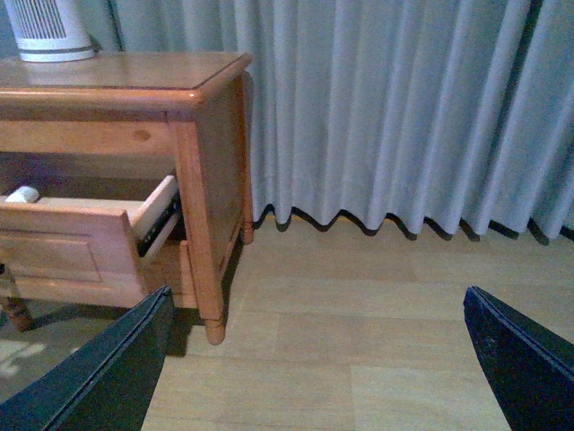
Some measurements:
What's the distance to the surface at column 479, row 320 from the camera position? 93 mm
Tell me the distance between the camera and the surface at column 351, row 243. 1049 mm
camera to the surface at column 157, row 138 distance pls 520 mm
